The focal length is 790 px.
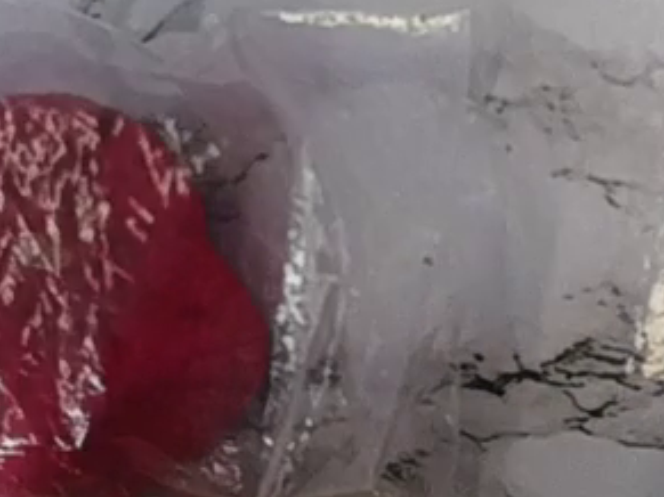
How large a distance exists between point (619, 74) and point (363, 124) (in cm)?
4.2

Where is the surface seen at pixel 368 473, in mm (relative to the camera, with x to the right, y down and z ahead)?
(7, 37, 127)

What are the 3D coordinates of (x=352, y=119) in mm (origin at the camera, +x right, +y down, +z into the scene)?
(3, -21, 126)

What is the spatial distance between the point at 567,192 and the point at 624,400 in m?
0.031

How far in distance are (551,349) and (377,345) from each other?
0.028m

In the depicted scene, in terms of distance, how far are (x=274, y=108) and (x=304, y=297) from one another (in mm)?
33

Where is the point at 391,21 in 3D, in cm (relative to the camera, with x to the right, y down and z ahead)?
(1.0, -3.6, 12.3)

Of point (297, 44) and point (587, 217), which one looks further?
point (297, 44)

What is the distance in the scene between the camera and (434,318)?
0.399 ft

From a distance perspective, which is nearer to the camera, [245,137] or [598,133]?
[598,133]

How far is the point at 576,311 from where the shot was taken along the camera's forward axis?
11.1cm

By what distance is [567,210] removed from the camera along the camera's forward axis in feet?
0.364

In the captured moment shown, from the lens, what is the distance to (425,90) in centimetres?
12.1

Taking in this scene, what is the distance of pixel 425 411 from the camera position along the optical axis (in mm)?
123

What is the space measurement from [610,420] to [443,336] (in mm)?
29

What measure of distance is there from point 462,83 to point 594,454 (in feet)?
0.194

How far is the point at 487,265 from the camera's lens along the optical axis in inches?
4.62

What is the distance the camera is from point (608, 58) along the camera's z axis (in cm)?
10.6

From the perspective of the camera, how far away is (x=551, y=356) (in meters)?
0.113

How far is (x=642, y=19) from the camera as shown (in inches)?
4.06
